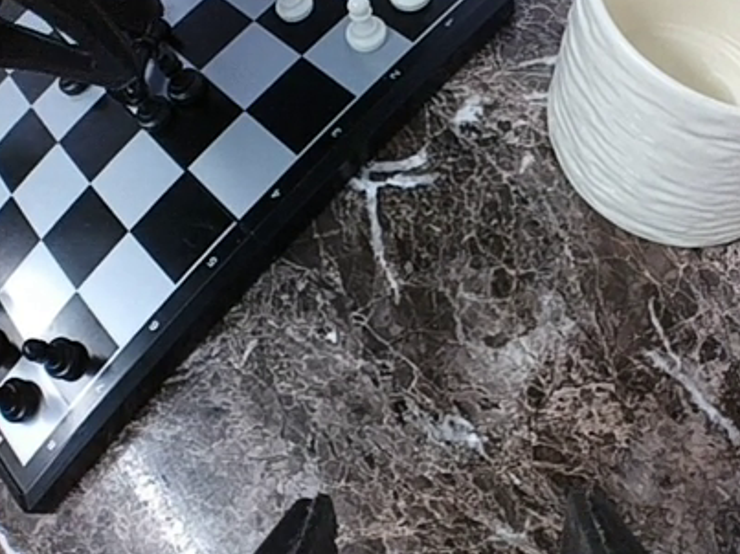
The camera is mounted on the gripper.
### How far must the arm move sideways so the gripper is aligned with the small square black-and-grey checkered chessboard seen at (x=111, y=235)? No need to be exact.
The sideways correction needed to align the end effector with the small square black-and-grey checkered chessboard is 13 cm to the left.

### How far must the arm move sideways so the gripper is aligned with the cream ribbed mug? No need to be exact.
The sideways correction needed to align the end effector with the cream ribbed mug is 10 cm to the right.

### How far forward until the jaws are level with the cream ribbed mug? No need to be exact.
Along the gripper's pointing direction, the cream ribbed mug lies ahead of the fingertips by 16 cm.

### on the wrist cam picture how far up or down is the cream ribbed mug from where the fingers aim
No need to be exact.
The up/down offset of the cream ribbed mug from the tool axis, in the gripper's own frame, is 5 cm up.

### Work out how far the small square black-and-grey checkered chessboard is from the camera's viewpoint. No need to be exact.
Seen from the camera, the small square black-and-grey checkered chessboard lies at a depth of 22 cm.

